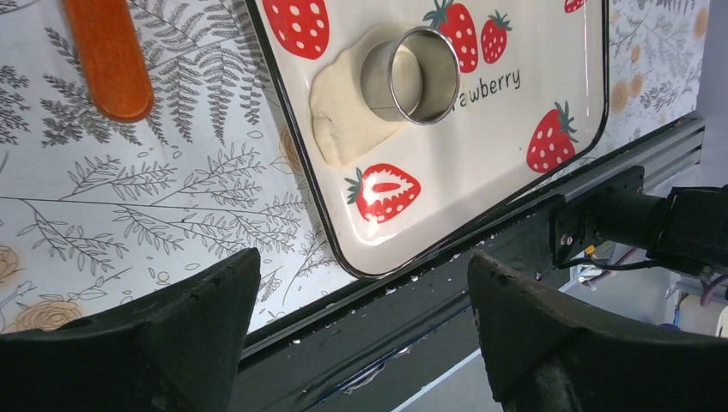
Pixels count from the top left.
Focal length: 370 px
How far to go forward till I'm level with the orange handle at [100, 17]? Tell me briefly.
Estimated 3.5 inches.
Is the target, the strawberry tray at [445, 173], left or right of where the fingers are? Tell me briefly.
Right, I think.
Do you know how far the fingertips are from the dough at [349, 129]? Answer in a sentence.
I'd put it at 5.1 inches.
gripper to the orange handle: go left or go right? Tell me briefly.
Left, as far as I can tell.
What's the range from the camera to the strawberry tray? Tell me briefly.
Around 12.4 inches.
